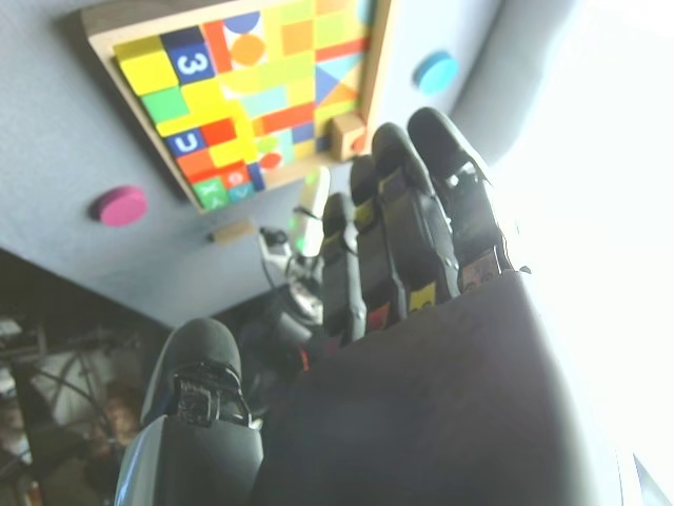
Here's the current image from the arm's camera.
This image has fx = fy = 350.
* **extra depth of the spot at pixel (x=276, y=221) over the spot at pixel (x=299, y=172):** 116 millimetres.
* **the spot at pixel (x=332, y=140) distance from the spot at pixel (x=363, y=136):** 38 millimetres.
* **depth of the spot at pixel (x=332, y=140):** 406 millimetres.
